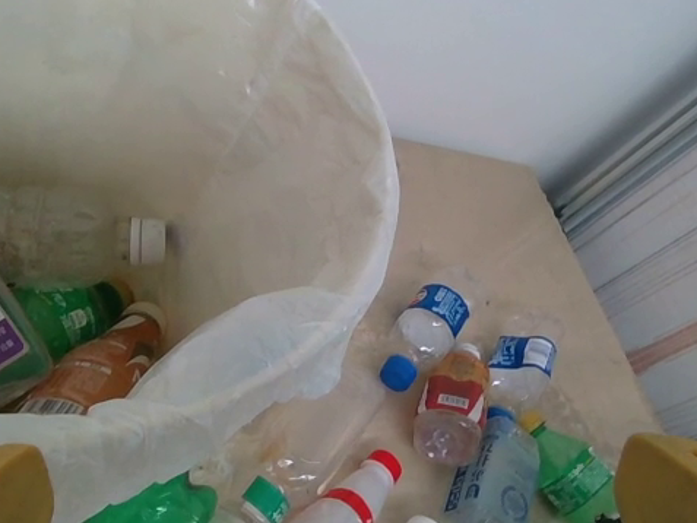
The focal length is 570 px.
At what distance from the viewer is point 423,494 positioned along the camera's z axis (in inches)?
19.71

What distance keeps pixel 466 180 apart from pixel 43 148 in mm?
586

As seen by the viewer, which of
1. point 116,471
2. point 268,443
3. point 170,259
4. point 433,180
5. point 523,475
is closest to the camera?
point 116,471

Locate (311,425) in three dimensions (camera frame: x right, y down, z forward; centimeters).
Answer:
(-3.0, 13.5, 46.8)

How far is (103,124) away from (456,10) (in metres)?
0.442

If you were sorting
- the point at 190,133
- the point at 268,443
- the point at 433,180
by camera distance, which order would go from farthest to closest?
the point at 433,180 > the point at 268,443 > the point at 190,133

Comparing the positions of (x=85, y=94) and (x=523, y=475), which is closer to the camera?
(x=85, y=94)

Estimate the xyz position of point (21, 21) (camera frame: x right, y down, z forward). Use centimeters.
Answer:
(-16.9, -12.4, 28.3)

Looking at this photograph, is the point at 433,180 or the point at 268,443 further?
the point at 433,180

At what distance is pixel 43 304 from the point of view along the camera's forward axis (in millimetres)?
345

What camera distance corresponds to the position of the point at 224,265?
0.326 metres

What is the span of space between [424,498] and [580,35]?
0.568 metres

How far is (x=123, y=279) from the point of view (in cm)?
38.6

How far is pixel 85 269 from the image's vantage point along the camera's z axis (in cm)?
36.0

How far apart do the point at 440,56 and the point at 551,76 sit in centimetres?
17.4

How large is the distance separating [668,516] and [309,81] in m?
0.228

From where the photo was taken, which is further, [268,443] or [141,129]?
[268,443]

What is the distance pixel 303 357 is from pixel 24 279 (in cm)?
27.1

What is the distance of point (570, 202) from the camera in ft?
3.063

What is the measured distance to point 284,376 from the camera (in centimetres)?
15.4

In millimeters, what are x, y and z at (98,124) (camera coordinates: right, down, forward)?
(-151, -83, 336)

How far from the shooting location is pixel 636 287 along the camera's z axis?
83.5cm

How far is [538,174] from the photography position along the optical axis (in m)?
0.947
